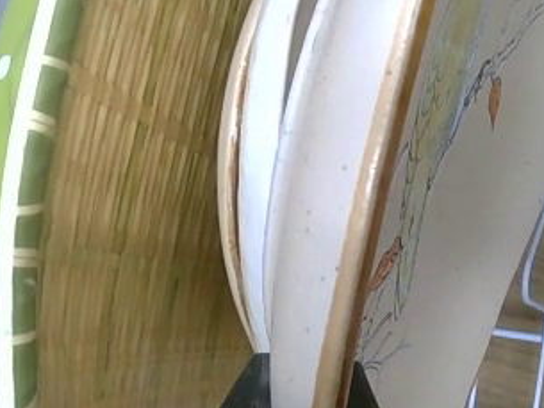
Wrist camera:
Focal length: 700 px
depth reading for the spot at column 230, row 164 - 172 mm
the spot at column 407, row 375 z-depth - 184 mm
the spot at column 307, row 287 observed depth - 91 mm
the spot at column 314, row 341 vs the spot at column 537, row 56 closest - the spot at column 314, row 341
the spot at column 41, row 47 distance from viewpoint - 163 mm
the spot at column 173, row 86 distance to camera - 215 mm
